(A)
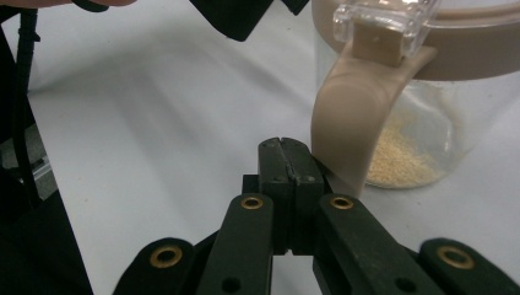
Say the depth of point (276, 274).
4.9 in
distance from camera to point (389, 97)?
3.3 in
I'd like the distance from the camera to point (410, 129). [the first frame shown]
6.0 in
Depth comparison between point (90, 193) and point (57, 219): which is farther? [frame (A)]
point (57, 219)
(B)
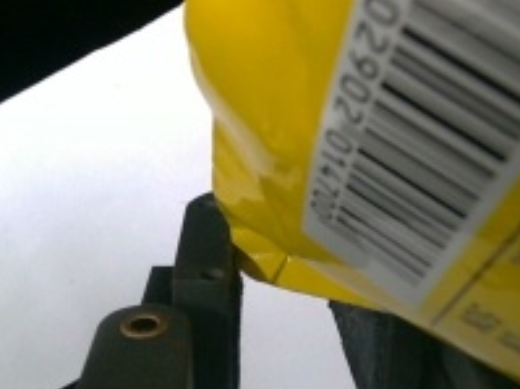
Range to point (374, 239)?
2.5 in
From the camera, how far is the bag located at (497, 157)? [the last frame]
1.9 in
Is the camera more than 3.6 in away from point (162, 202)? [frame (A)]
yep
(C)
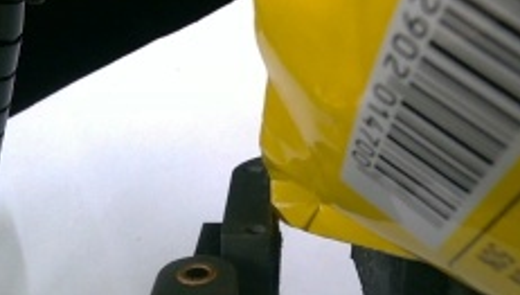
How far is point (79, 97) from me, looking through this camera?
15.4 in
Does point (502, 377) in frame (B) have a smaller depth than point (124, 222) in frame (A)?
yep
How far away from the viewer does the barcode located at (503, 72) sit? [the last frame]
1.8 in
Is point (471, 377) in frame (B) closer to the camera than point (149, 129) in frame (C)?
yep
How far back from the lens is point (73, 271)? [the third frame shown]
10.7 in
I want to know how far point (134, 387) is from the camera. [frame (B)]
2.4 in
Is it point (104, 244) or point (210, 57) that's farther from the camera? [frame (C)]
point (210, 57)
